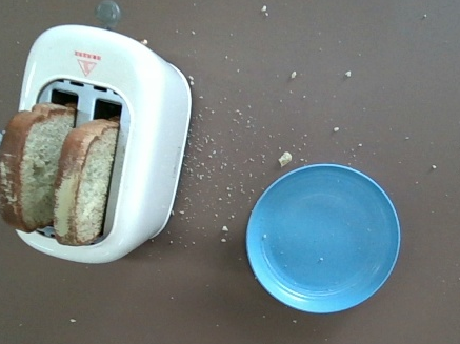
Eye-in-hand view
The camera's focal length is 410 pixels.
**Would the slice seen at 36,133 have to move leftward in the picture to reach its centre?
A: no
B: yes**
A

**Which vertical edge of the frame is not the closest one to the blue plate seen at 323,227, right or left?
A: left
B: right**
A

